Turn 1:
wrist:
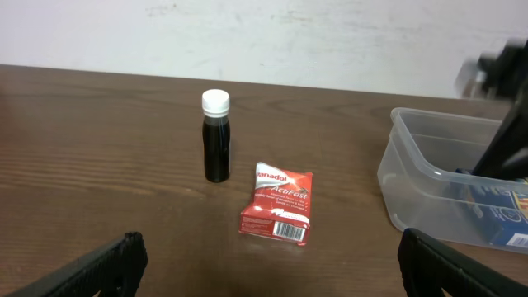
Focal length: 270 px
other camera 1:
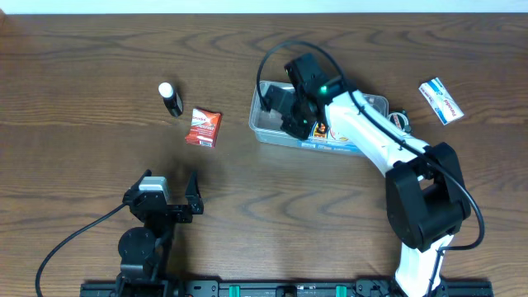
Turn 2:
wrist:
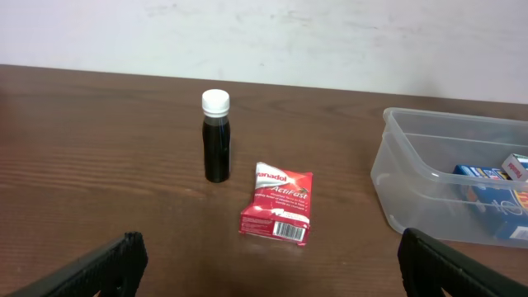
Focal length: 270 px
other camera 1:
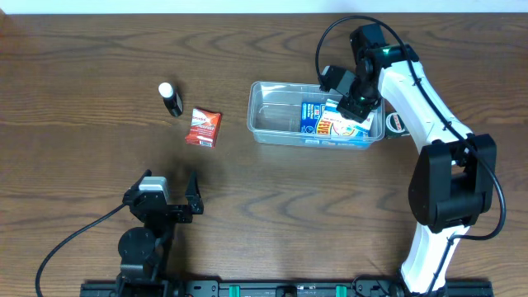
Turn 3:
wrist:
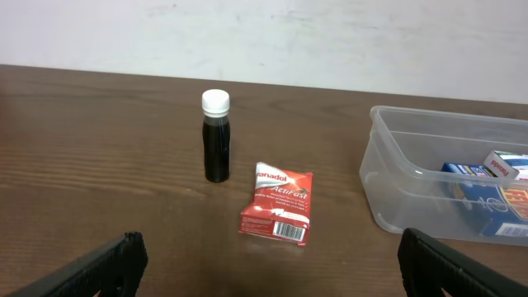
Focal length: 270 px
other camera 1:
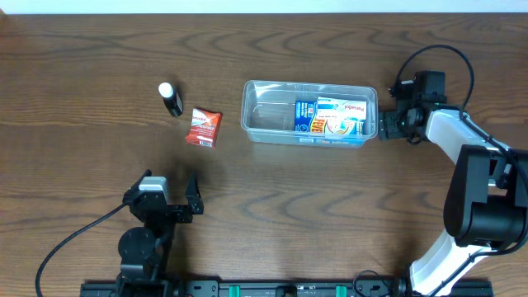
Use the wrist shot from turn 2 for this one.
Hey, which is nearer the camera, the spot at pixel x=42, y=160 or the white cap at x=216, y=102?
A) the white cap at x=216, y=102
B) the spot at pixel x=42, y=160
A) the white cap at x=216, y=102

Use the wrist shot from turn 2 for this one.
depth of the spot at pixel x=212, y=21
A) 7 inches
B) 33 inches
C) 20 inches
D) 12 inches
C) 20 inches

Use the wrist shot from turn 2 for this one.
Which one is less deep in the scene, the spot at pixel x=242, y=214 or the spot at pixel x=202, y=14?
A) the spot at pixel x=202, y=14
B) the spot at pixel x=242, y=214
B) the spot at pixel x=242, y=214

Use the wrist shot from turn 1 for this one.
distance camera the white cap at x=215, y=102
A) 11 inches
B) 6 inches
A) 11 inches

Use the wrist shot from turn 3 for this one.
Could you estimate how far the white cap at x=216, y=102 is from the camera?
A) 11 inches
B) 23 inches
A) 11 inches

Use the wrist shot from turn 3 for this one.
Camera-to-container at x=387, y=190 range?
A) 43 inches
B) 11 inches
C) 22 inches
B) 11 inches

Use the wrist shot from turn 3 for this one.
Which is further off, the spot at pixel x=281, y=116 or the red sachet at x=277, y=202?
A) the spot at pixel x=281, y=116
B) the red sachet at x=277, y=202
A) the spot at pixel x=281, y=116

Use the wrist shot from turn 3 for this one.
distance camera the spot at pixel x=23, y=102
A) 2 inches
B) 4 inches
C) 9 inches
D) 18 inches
D) 18 inches

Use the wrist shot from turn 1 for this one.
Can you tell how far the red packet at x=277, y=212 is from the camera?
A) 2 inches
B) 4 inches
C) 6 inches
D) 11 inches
D) 11 inches

